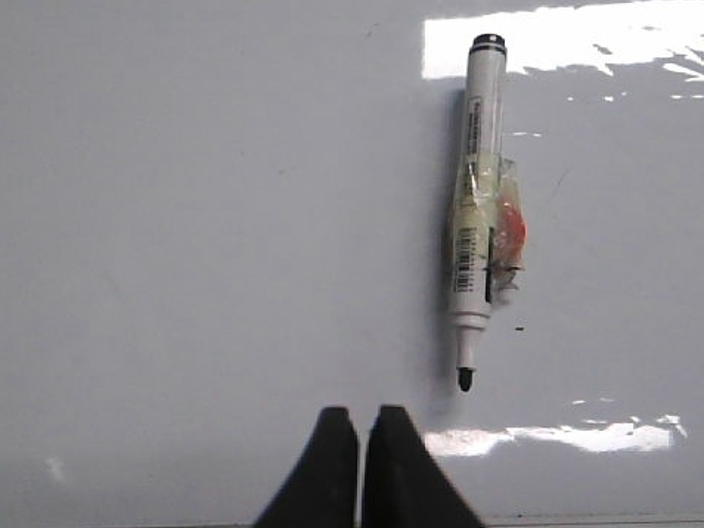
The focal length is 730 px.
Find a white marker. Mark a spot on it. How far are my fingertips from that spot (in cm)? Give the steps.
Where the fingertips would meet: pixel (359, 459), depth ~ 11.6 cm
White marker: pixel (477, 223), depth ~ 26.2 cm
Forward = object depth - fingertip depth = 26.2 - 11.6 = 14.6 cm
Right of the fingertips ~ 4.2 cm
Down from the fingertips ~ -4.3 cm
Total distance = sqrt(forward**2 + right**2 + down**2) = sqrt(14.6**2 + 4.2**2 + (-4.3)**2) = 15.8 cm
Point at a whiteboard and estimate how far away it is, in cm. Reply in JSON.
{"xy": [155, 223], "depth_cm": 28.7}
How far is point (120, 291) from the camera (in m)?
0.279
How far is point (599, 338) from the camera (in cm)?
27.6
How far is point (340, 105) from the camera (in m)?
0.301
